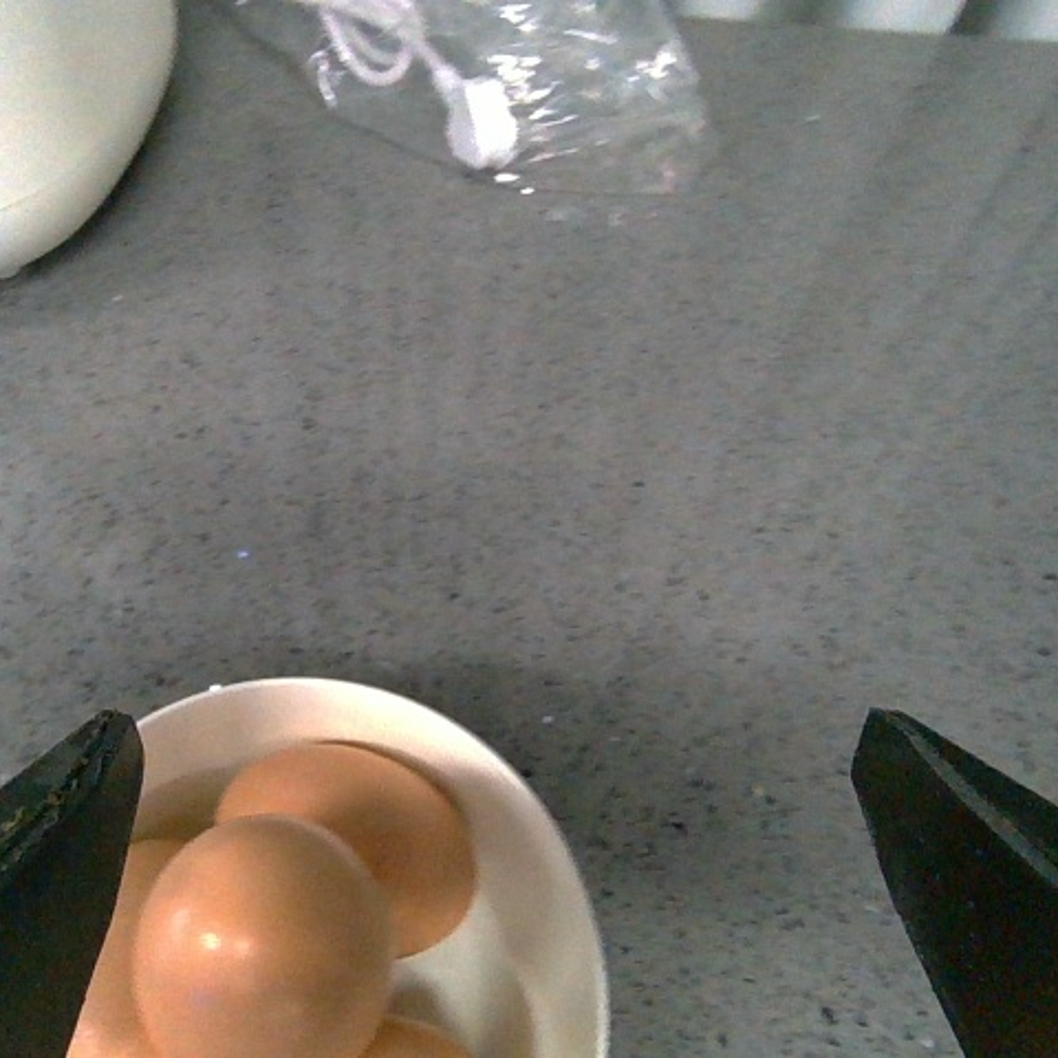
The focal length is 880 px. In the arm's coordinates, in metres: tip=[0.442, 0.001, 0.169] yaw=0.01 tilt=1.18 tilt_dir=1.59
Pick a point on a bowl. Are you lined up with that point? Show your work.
Bowl: at (514, 981)
Going straight down, the gripper lands at: (446, 943)
Gap right in the image ≈ 0.015 m
Gap up in the image ≈ -0.005 m
Image right, in the arm's axes = (cos(yaw), sin(yaw)) = (cos(0.01), sin(0.01)) = (1.000, 0.010)
Image up, in the arm's axes = (-sin(yaw), cos(yaw)) = (-0.010, 1.000)
Move = gap right * image right + gap up * image up = 0.015 * (1.000, 0.010) + (-0.005) * (-0.010, 1.000) = (0.015, -0.005) m
New position = tip + move = (0.442, 0.001) + (0.015, -0.005) = (0.457, -0.004) m
Distance to move = sqrt(0.015^2 + (-0.005)^2) = 0.016 m
Lined up (within 0.02 m)? 0.016 < 0.02, so yes
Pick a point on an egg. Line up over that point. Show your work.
Egg: at (265, 937)
Going straight down, the gripper lands at: (446, 943)
Gap right in the image ≈ -0.028 m
Gap up in the image ≈ -0.012 m
Image right, in the arm's axes = (cos(yaw), sin(yaw)) = (cos(0.01), sin(0.01)) = (1.000, 0.010)
Image up, in the arm's axes = (-sin(yaw), cos(yaw)) = (-0.010, 1.000)
Move = gap right * image right + gap up * image up = -0.028 * (1.000, 0.010) + (-0.012) * (-0.010, 1.000) = (-0.028, -0.012) m
New position = tip + move = (0.442, 0.001) + (-0.028, -0.012) = (0.414, -0.011) m
Distance to move = sqrt((-0.028)^2 + (-0.012)^2) = 0.030 m
Lined up to begin with (within 0.02 m)? 0.030 >= 0.02, so no
